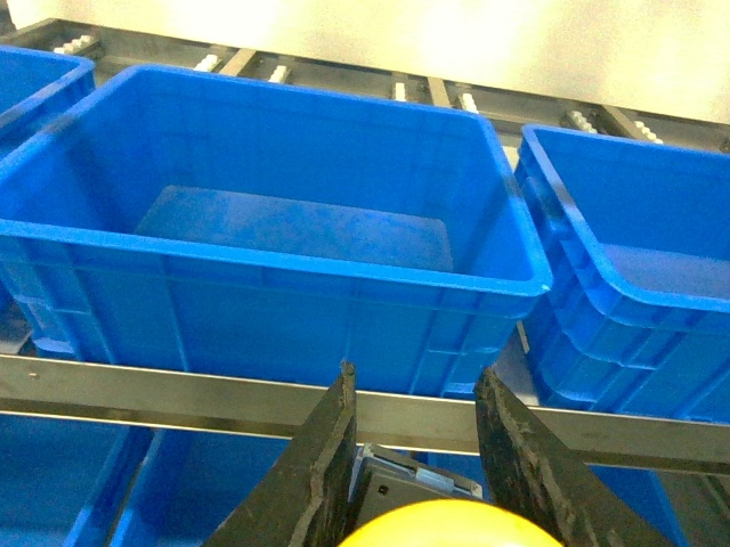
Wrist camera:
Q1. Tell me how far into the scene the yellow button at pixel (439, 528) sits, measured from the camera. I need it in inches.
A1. 2.5 inches

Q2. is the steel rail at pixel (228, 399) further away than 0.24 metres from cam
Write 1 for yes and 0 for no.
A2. 1

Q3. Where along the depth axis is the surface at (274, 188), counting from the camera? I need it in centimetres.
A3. 61.9 centimetres

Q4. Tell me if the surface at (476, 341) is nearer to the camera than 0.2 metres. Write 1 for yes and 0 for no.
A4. 0

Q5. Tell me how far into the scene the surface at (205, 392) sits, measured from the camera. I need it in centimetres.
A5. 39.9 centimetres

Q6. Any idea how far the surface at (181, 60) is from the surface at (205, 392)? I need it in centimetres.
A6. 96.8 centimetres

